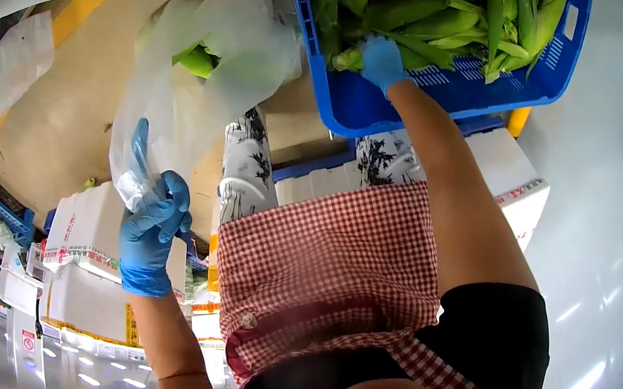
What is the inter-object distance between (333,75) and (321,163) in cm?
41.3

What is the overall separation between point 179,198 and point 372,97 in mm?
427

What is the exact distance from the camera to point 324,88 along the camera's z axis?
359mm

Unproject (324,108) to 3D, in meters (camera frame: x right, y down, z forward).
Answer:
(0.021, -0.136, 0.393)

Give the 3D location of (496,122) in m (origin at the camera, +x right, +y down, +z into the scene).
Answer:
(0.759, -0.276, 0.814)

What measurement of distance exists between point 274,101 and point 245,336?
2.338 ft

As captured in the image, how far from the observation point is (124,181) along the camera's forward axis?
0.196 metres

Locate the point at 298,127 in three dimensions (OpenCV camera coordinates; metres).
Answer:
(-0.048, -0.247, 0.928)

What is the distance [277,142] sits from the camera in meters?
0.915

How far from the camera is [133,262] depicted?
21.1 cm

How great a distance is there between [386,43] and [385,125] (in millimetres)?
169

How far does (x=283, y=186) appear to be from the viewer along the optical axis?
87.5 centimetres

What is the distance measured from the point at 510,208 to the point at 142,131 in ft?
3.018

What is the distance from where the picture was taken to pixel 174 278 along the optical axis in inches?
42.94

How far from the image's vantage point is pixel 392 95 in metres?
0.386

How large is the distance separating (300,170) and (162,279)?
2.245 feet

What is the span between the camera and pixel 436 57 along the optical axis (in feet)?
1.505

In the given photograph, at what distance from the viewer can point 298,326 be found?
0.408 meters
